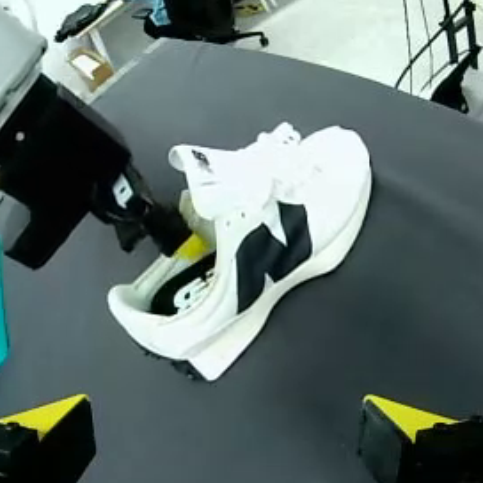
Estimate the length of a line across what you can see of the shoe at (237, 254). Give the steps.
True size ≈ 24.6 cm
Opposite edges: (187, 369), (292, 129)
Size in the image = √((292 − 187)² + (369 − 129)²) = 262 px
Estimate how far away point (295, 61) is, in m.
0.560
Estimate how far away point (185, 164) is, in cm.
27.0
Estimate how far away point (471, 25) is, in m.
0.932
